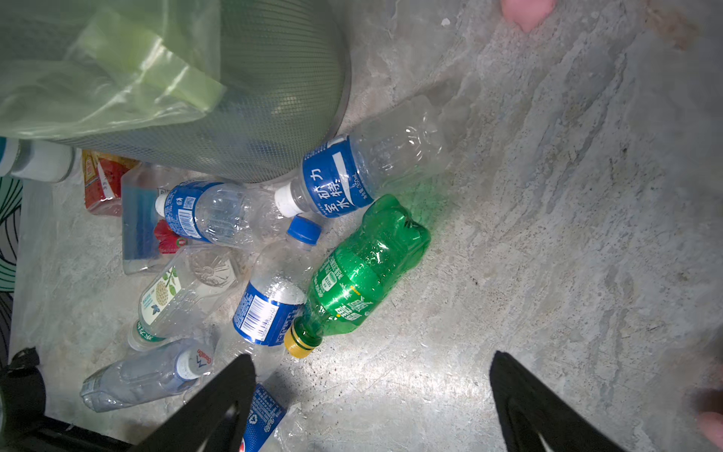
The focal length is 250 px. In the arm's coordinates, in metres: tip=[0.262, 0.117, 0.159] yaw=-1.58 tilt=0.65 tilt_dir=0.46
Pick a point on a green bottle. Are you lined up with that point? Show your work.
Green bottle: at (357, 275)
Where the gripper would land, going straight down: (421, 296)
Gap right in the image ≈ -0.041 m
Gap up in the image ≈ 0.022 m
Image right, in the arm's axes = (cos(yaw), sin(yaw)) = (cos(-1.58), sin(-1.58)) = (-0.009, -1.000)
Image up, in the arm's axes = (-sin(yaw), cos(yaw)) = (1.000, -0.009)
Move = gap right × image right + gap up × image up = -0.041 × (-0.009, -1.000) + 0.022 × (1.000, -0.009) = (0.022, 0.041) m
Target = tip + move = (0.262, 0.117) + (0.022, 0.041) = (0.284, 0.158) m
Length of the move = √(0.022² + 0.041²) = 0.047 m
Lined up (within 0.02 m)? 0.047 ≥ 0.02, so no
